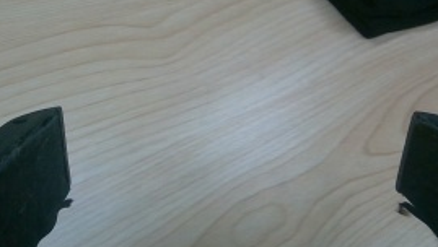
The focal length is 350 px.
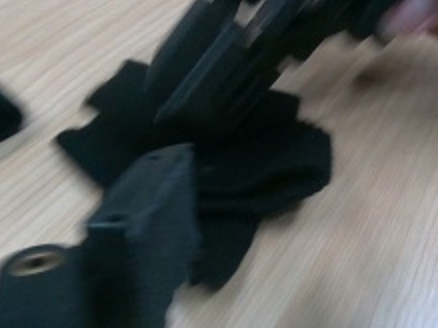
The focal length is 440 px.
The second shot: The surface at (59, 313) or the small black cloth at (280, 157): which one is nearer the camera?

The surface at (59, 313).

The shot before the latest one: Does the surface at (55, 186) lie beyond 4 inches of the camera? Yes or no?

No.

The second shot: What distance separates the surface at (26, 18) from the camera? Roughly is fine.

10 inches.

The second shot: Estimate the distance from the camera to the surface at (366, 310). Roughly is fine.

6 inches.

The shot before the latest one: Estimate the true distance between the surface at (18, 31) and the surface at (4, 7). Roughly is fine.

1 inch.

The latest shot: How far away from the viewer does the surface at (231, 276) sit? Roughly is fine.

6 inches.

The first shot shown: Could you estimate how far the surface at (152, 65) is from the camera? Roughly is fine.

7 inches.

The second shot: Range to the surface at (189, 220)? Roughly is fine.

4 inches.

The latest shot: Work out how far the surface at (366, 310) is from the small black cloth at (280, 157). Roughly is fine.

3 inches.

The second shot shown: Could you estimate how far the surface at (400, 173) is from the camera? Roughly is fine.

7 inches.

